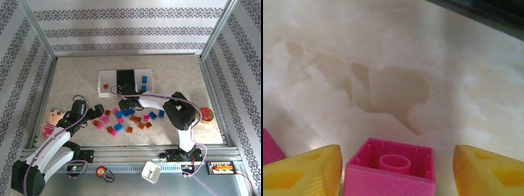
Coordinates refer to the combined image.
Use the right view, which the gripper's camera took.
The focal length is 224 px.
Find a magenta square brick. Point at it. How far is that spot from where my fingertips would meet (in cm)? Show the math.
Where the fingertips would meet: pixel (398, 156), depth ≈ 9.3 cm
Magenta square brick: pixel (390, 172), depth ≈ 7.9 cm
Forward = object depth - fingertip depth = 7.9 - 9.3 = -1.4 cm
Right of the fingertips ≈ -0.3 cm
Down from the fingertips ≈ 0.0 cm
Distance = √(forward² + right² + down²) = √((-1.4)² + (-0.3)² + 0.0²) = 1.4 cm
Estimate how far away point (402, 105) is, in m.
0.11
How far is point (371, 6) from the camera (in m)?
0.11
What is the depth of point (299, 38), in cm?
11.3
